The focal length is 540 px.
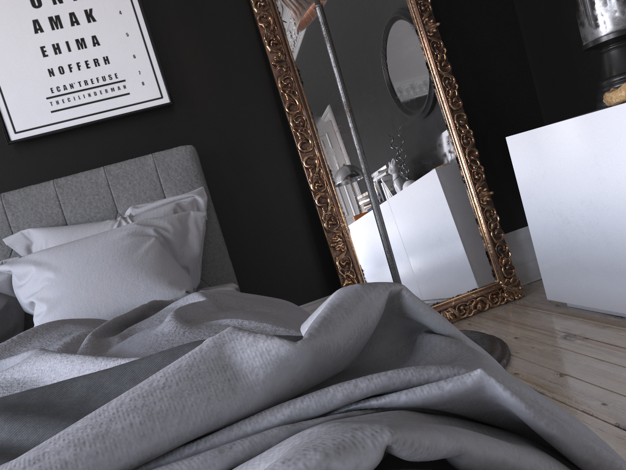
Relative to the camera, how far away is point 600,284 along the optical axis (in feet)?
7.66

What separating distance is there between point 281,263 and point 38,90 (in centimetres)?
145

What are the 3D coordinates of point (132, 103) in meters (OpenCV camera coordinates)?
(-0.89, -0.70, 2.67)

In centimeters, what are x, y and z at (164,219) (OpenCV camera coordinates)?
(-62, -11, 226)

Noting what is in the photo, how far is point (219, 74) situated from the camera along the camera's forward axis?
111 inches

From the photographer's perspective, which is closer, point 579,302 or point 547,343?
point 547,343

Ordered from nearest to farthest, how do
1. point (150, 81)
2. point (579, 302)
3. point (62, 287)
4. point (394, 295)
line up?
point (394, 295) → point (62, 287) → point (579, 302) → point (150, 81)

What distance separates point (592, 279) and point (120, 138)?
2.32 m

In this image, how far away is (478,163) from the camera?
301cm

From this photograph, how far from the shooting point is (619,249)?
218 cm

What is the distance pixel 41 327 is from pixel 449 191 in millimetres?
2147

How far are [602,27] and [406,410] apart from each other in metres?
2.43

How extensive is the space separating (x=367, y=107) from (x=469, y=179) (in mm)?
690

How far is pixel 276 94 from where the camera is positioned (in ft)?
9.51

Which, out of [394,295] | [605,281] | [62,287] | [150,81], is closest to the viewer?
[394,295]

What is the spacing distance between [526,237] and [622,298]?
1064 millimetres

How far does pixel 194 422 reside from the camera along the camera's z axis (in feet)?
1.73

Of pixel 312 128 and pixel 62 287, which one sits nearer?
pixel 62 287

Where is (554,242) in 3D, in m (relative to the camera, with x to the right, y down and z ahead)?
(1.13, -0.01, 2.54)

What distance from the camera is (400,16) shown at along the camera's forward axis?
2.99 metres

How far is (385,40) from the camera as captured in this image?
2.96m

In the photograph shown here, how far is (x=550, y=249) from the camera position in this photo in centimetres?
258

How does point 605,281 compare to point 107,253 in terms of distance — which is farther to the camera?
point 605,281
